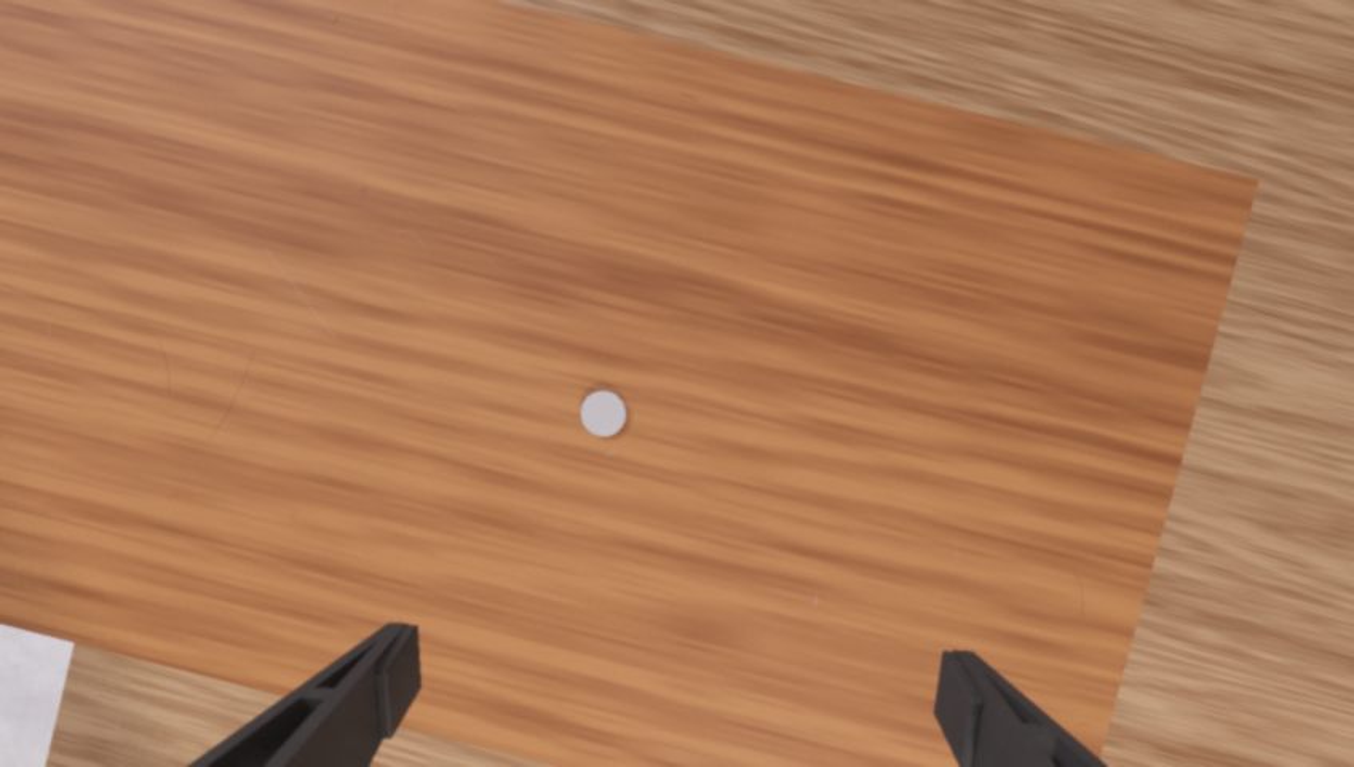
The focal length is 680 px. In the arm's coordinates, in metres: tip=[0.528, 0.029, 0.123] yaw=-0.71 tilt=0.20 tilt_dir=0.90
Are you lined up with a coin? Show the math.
Coin: pixel (604, 413)
Going straight down, the gripper lands at: (686, 516)
Gap right in the image ≈ -0.035 m
Gap up in the image ≈ 0.041 m
Image right, in the arm's axes = (cos(yaw), sin(yaw)) = (cos(-0.71), sin(-0.71)) = (0.758, -0.652)
Image up, in the arm's axes = (-sin(yaw), cos(yaw)) = (0.652, 0.758)
Move = gap right × image right + gap up × image up = -0.035 × (0.758, -0.652) + 0.041 × (0.652, 0.758) = (0.000, 0.054) m
Target = tip + move = (0.528, 0.029) + (0.000, 0.054) = (0.528, 0.083) m
Distance to move = √(0.000² + 0.054²) = 0.054 m
Lined up (within 0.02 m)? 0.054 ≥ 0.02, so no
